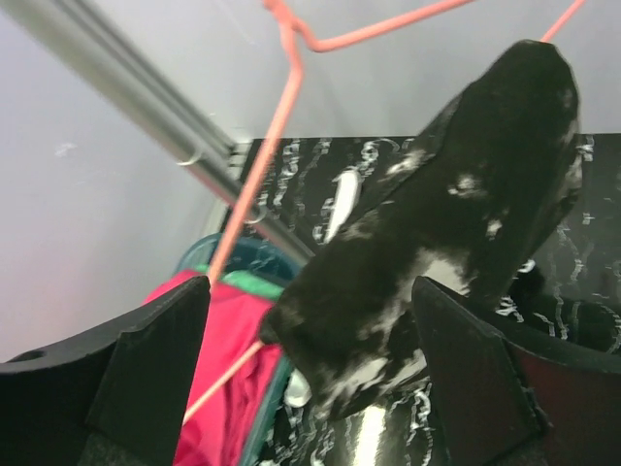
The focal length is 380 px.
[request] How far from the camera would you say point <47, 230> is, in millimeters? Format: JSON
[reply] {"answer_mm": 551}
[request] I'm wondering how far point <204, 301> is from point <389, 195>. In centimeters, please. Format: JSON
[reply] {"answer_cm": 11.1}
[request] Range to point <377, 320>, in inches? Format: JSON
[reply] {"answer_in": 8.5}
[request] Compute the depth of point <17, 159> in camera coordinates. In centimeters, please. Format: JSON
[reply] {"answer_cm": 50.9}
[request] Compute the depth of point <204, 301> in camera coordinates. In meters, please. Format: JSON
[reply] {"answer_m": 0.143}
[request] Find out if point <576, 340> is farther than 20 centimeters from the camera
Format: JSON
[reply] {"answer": true}
